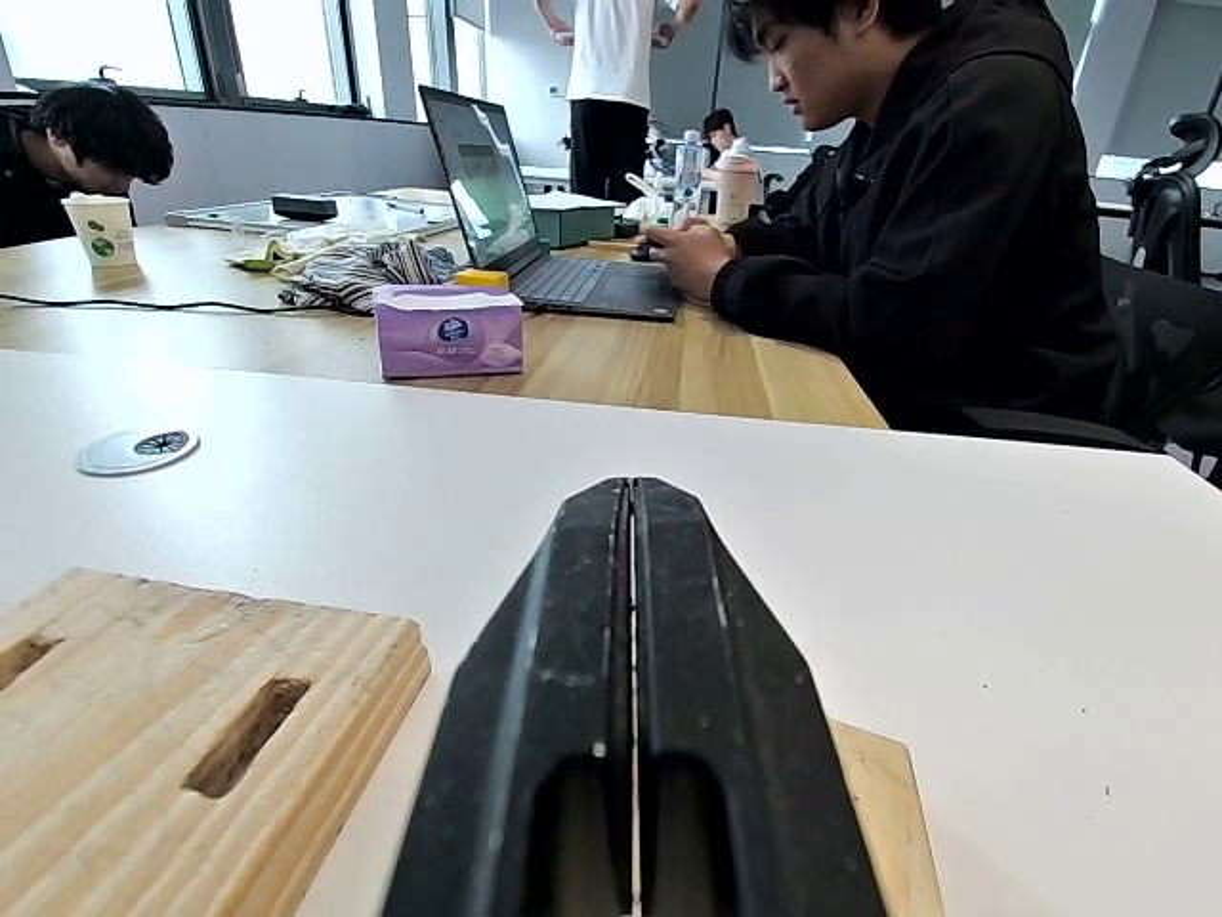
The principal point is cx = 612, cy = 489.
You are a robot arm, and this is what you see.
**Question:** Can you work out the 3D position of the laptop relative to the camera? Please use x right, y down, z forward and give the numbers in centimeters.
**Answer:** -21.2, -46.4, 78.6

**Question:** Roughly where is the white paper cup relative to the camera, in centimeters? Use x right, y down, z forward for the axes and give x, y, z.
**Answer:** -72.3, -34.8, 79.0

